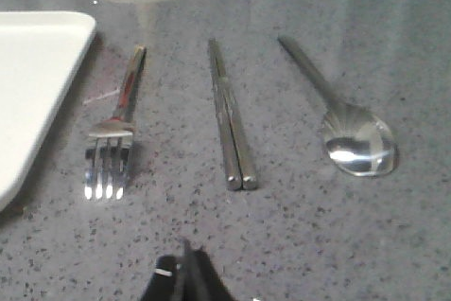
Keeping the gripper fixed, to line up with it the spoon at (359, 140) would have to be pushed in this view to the left.
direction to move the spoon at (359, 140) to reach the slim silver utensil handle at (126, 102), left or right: left
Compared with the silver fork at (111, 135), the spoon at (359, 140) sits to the right in the photo.
